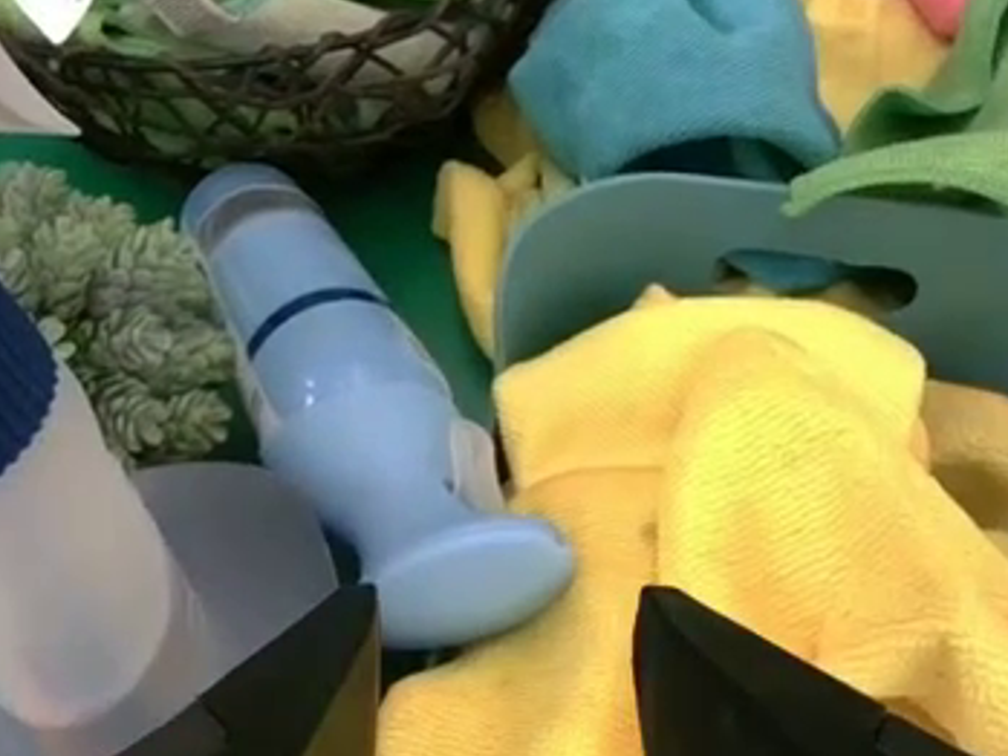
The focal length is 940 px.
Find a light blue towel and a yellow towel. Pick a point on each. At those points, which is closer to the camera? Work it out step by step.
Light blue towel: pixel (665, 70), depth ≈ 31.6 cm
Yellow towel: pixel (723, 431), depth ≈ 21.3 cm
Comparison: 21.3 < 31.6
Closer: yellow towel
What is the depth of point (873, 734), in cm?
6.9
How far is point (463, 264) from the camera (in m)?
0.385
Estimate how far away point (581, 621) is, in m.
0.215
